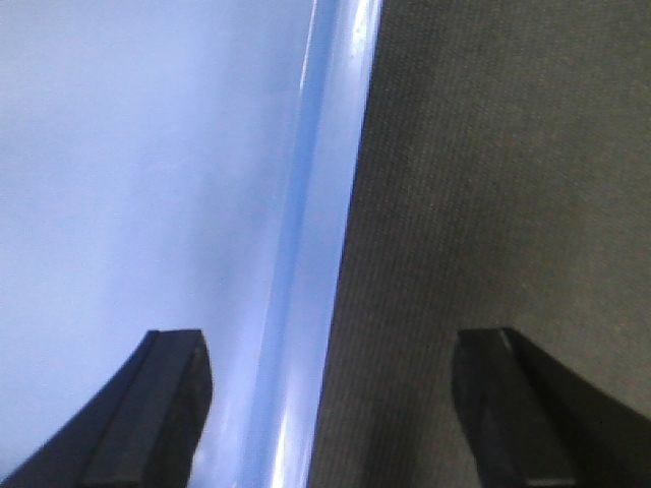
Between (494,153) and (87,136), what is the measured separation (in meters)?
0.154

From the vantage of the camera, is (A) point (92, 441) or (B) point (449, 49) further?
(B) point (449, 49)

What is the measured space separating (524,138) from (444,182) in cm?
3.5

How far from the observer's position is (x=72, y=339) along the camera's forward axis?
18.6 cm

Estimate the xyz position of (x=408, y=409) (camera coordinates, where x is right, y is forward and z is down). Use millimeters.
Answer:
(31, 189, 68)

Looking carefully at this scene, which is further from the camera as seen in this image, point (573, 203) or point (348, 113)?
point (573, 203)

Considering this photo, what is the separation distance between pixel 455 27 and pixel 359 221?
8.4cm

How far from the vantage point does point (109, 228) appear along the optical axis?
18.9cm

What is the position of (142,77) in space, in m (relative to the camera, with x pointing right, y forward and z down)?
(-0.069, 0.192, -0.057)

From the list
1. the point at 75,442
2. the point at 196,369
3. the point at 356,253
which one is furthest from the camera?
the point at 356,253

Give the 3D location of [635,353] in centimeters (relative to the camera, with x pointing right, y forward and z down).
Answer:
(11.4, 18.7, 4.7)

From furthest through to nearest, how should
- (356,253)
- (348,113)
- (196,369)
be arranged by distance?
1. (356,253)
2. (348,113)
3. (196,369)

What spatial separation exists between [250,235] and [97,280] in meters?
0.059

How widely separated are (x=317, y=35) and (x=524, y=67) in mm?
80

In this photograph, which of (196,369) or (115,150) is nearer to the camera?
(196,369)

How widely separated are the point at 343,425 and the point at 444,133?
0.379 ft

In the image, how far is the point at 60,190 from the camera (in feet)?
0.624

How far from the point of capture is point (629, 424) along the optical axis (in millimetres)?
71

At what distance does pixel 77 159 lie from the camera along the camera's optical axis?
191 mm

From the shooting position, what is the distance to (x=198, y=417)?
0.104 meters

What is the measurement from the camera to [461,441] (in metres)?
0.199

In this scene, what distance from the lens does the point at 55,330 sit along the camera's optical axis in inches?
7.33

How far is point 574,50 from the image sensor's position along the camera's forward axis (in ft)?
0.637
